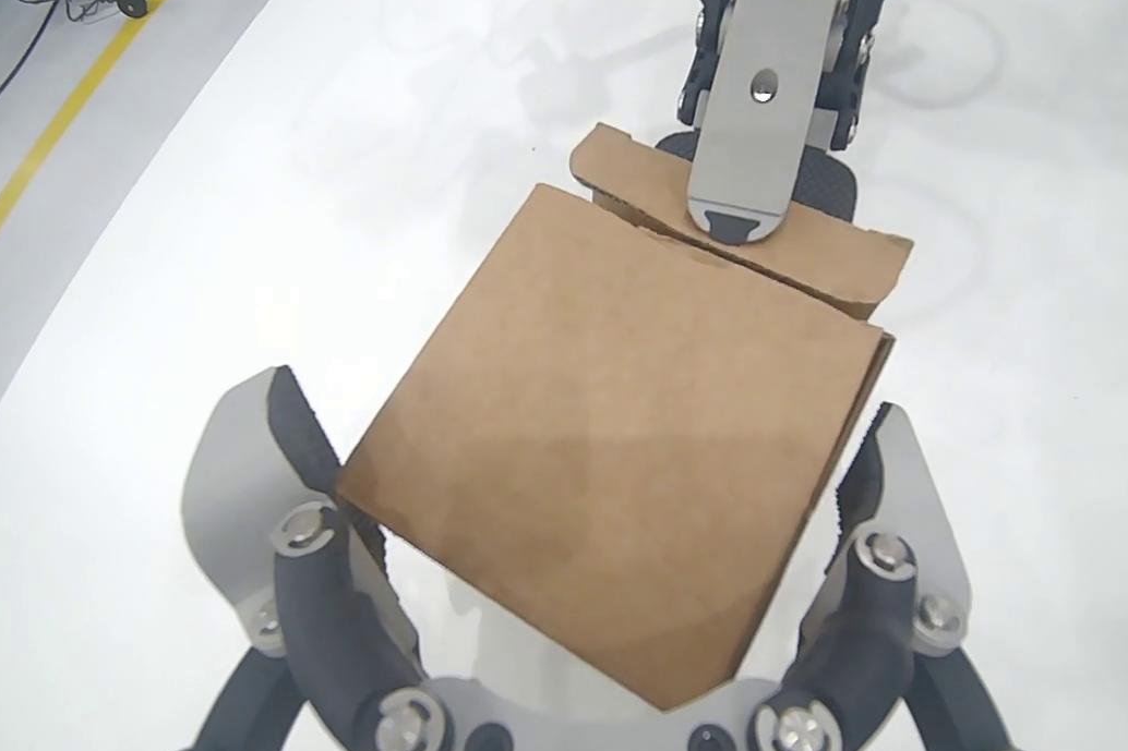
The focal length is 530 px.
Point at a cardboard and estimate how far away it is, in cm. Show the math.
Pixel: (618, 432)
Endpoints: (512, 611), (752, 246)
Span in pixels = sqrt((752 - 512)**2 + (611 - 246)**2) = 437 px
Real span ~ 8.4 cm
Depth = focal length * real span / span in pixels = 530 * 8.4 / 437 = 10.2 cm
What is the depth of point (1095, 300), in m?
0.179
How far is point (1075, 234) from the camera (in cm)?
18.8
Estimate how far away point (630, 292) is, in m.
0.104
